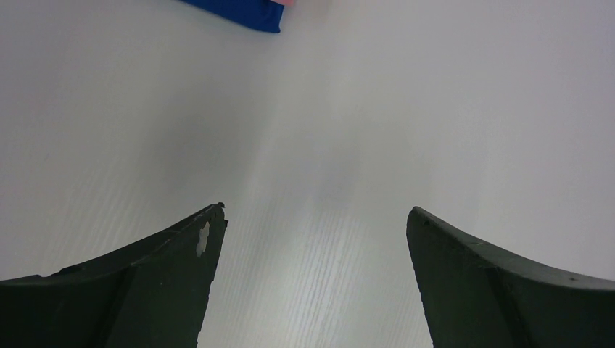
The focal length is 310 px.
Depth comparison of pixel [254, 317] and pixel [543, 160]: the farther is pixel [543, 160].
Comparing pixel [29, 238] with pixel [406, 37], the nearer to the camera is pixel [29, 238].
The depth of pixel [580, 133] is 0.39 metres.
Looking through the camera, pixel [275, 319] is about 0.27 metres away.
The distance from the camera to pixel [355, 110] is 0.30 metres.
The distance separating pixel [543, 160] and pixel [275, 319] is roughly 0.35 metres.
